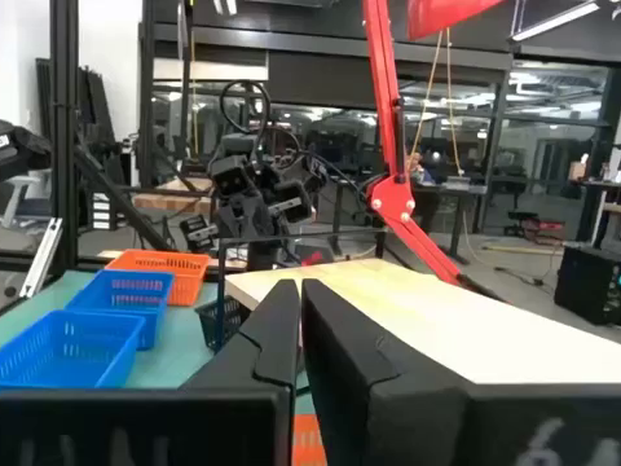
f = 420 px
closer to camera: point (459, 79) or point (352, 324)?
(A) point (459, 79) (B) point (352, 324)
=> B
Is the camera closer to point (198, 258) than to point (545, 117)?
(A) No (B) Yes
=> B
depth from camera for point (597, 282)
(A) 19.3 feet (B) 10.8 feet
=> B
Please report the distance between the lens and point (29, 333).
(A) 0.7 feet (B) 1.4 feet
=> B
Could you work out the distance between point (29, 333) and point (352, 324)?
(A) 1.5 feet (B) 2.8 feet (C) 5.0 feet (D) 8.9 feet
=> A
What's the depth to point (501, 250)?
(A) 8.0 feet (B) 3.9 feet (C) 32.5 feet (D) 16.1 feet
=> D
